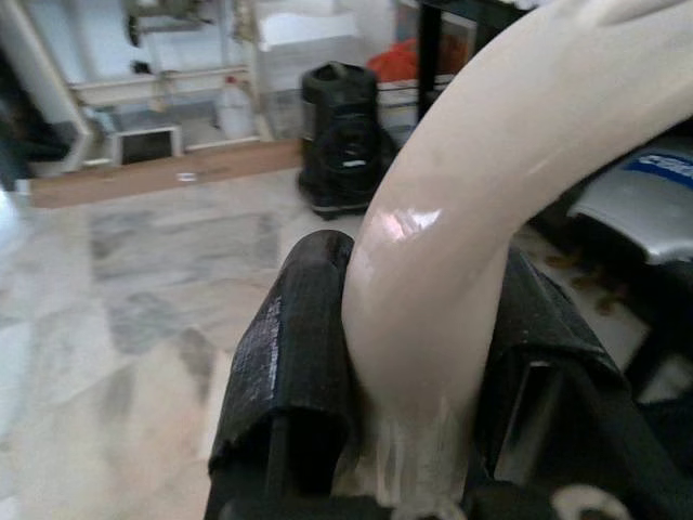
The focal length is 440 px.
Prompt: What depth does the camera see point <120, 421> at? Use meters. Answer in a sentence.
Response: In this image, the depth of point <120, 421> is roughly 0.90 meters.

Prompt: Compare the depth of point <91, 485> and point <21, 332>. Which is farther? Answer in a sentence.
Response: Depth comparison of point <91, 485> and point <21, 332>: the farther is point <21, 332>.

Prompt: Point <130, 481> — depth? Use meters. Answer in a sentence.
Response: The camera sees point <130, 481> at a depth of 0.82 meters.

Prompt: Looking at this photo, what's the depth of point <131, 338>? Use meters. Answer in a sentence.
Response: The camera depth at point <131, 338> is 1.05 meters.

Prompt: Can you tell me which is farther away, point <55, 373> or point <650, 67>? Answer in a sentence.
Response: Seen from the camera, of point <55, 373> and point <650, 67> the further one is point <55, 373>.

